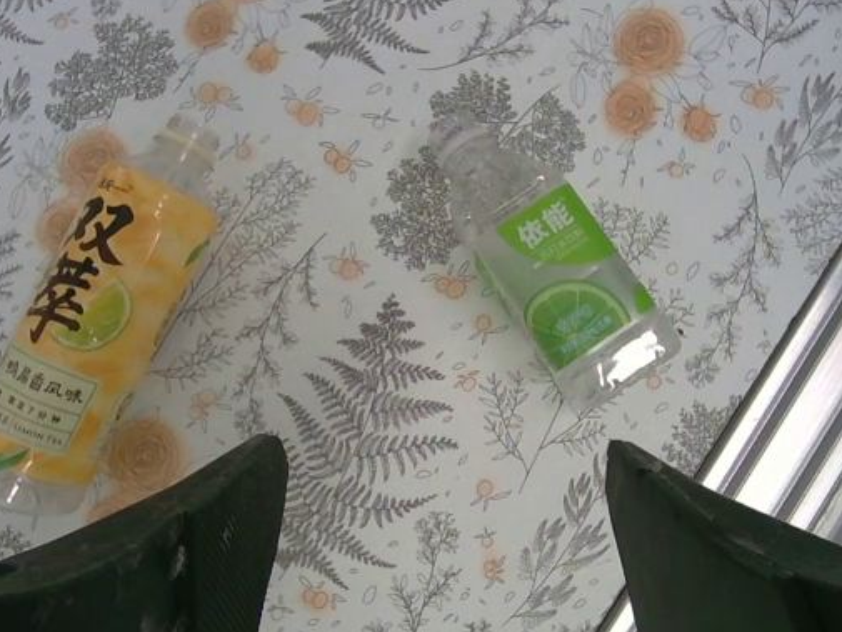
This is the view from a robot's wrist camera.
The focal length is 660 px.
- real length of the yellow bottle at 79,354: 210 mm.
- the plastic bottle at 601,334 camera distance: 297 mm.
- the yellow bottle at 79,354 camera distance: 307 mm.
